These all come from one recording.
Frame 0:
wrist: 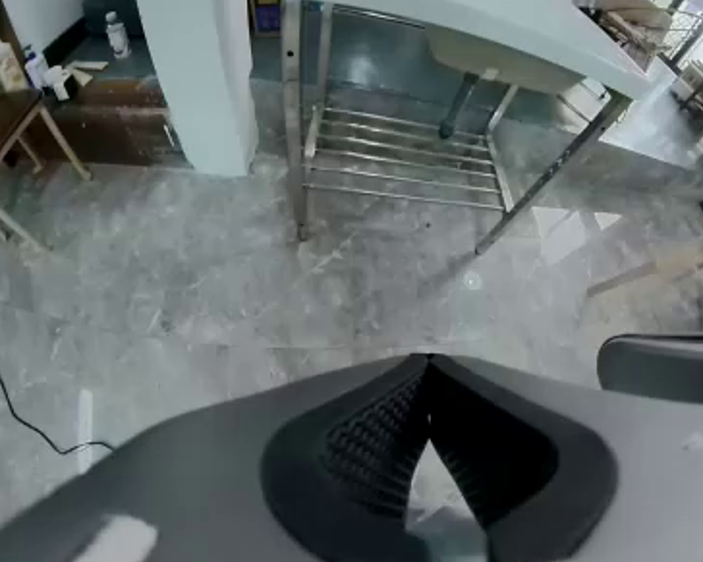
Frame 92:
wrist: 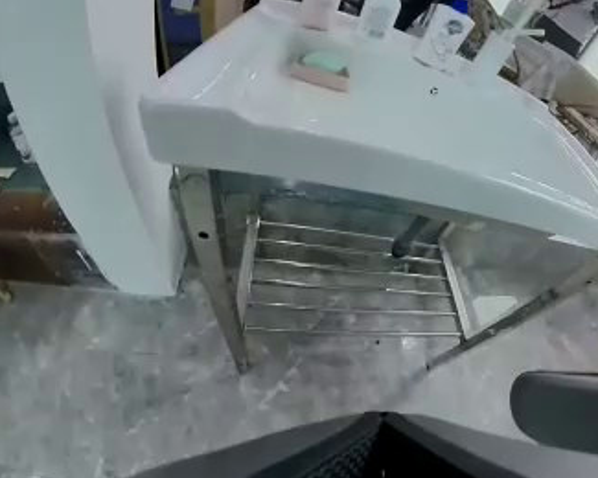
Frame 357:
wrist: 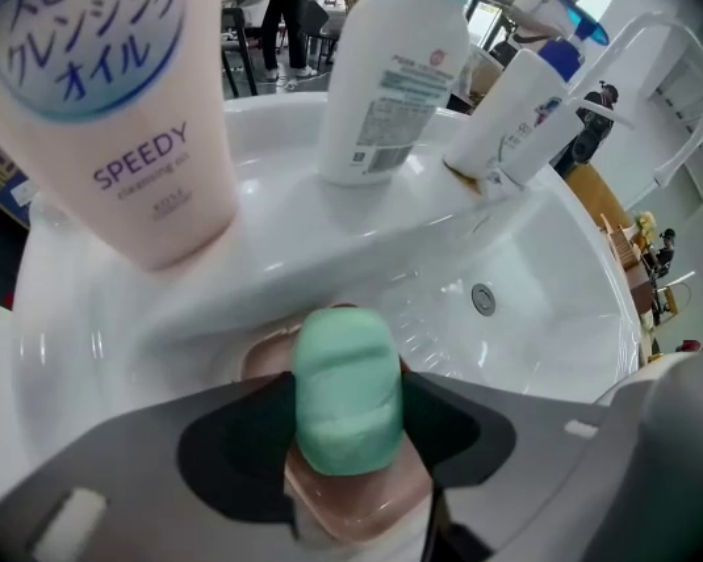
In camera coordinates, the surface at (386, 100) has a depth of 6 centimeters.
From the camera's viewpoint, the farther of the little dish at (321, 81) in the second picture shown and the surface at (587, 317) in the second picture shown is the surface at (587, 317) in the second picture shown.
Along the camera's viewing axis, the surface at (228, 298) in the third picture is 8 centimeters out.
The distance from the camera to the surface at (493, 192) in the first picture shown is 119 centimeters.
